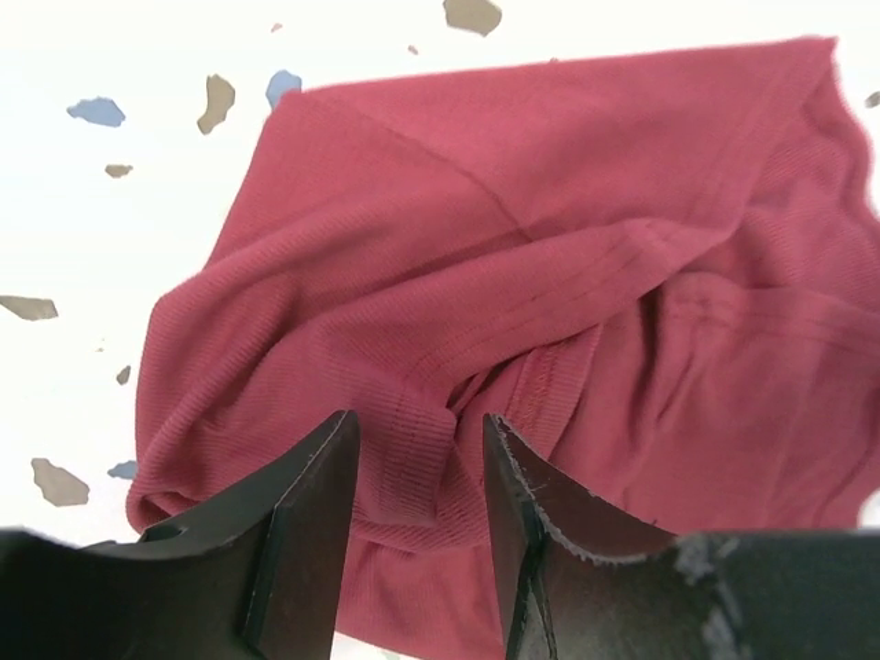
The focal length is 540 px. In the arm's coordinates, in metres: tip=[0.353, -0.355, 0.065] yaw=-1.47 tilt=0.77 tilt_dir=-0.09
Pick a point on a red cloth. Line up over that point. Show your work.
Red cloth: pixel (619, 255)
Going straight down, the gripper lands at: (413, 413)
Error right in the picture ≈ 0.063 m
Error up in the picture ≈ 0.047 m
Picture right, in the arm's axes = (cos(yaw), sin(yaw)) = (cos(-1.47), sin(-1.47)) = (0.101, -0.995)
Picture up, in the arm's axes = (-sin(yaw), cos(yaw)) = (0.995, 0.101)
Move = error right × picture right + error up × picture up = 0.063 × (0.101, -0.995) + 0.047 × (0.995, 0.101) = (0.053, -0.058) m
Goal = tip + move = (0.353, -0.355) + (0.053, -0.058) = (0.406, -0.413) m
Distance to move = √(0.053² + (-0.058)²) = 0.079 m
Lined up already (within 0.02 m)? 0.079 ≥ 0.02, so no
